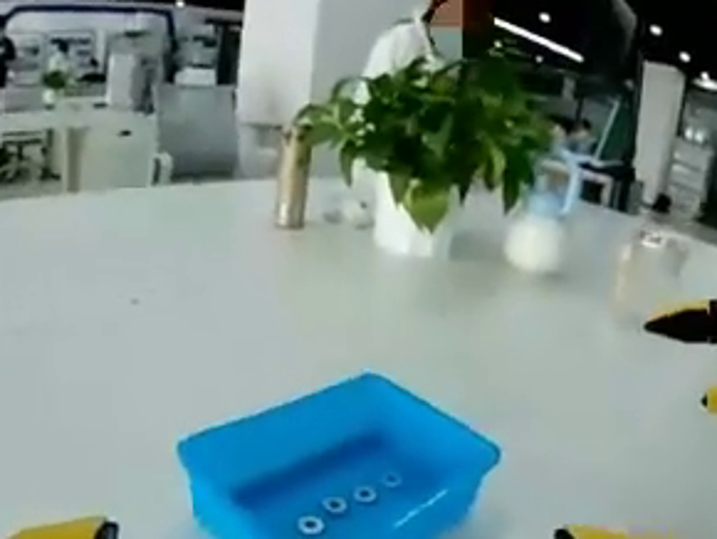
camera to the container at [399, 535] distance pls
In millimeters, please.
Approximately 263 millimeters.
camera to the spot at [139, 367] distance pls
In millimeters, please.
Approximately 444 millimeters.
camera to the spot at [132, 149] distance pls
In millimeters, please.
Approximately 2452 millimeters.
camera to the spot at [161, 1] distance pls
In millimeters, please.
Approximately 4672 millimeters.
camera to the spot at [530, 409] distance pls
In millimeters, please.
Approximately 464 millimeters.
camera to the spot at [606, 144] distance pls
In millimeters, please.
Approximately 1857 millimeters.
